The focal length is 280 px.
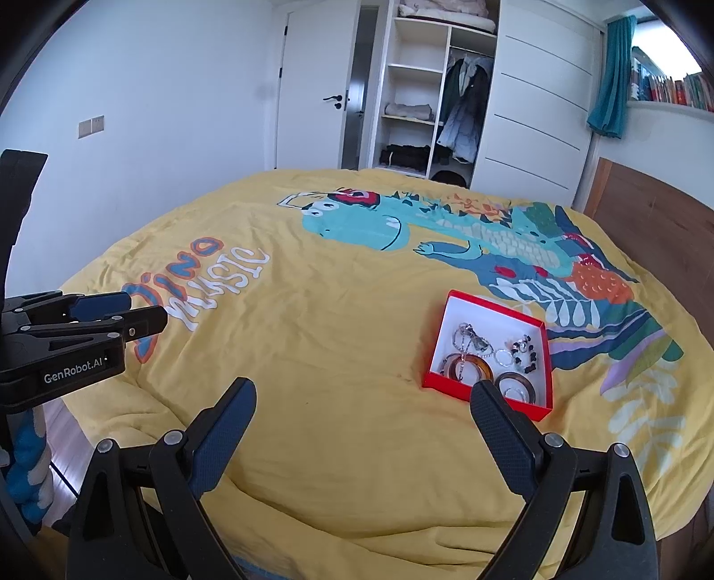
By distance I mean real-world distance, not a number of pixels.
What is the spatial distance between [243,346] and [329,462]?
0.215 metres

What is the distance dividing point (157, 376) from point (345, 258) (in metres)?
0.454

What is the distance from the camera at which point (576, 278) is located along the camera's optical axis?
650mm

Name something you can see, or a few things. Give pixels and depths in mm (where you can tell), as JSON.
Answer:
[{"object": "silver chain", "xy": [469, 335]}, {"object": "red box", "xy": [545, 364], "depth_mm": 385}]

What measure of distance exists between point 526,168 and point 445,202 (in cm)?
86.2

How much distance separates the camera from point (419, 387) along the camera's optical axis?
36.5 cm

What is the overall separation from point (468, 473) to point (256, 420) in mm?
262

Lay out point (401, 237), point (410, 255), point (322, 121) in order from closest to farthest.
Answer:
point (410, 255) < point (401, 237) < point (322, 121)

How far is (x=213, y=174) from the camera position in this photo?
1720 millimetres

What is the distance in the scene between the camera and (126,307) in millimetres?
156

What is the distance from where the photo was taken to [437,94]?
62.00 inches

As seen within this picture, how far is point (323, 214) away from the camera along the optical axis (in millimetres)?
811

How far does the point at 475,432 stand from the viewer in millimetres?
306

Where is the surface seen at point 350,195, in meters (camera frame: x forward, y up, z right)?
(0.982, 0.412, -0.047)

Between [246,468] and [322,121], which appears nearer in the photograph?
[246,468]

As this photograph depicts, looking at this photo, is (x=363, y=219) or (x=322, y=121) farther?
(x=322, y=121)

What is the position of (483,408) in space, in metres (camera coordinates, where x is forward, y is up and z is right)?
(0.101, -0.043, 0.050)

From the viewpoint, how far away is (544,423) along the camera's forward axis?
1.039 feet
